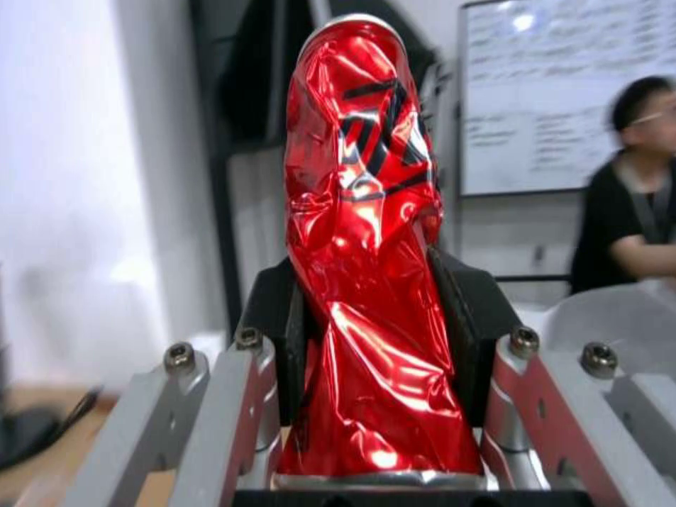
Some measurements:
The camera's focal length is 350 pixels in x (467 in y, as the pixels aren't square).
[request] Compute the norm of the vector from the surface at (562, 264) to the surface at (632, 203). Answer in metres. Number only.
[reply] 1.25
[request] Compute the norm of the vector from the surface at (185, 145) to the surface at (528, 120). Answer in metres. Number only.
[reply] 2.15
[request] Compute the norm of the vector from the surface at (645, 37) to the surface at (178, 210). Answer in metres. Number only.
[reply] 2.64
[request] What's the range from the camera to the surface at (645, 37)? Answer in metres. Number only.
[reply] 2.00
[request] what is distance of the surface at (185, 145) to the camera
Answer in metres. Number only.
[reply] 0.81
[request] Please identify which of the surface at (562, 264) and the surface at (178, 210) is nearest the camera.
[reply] surface at (178, 210)
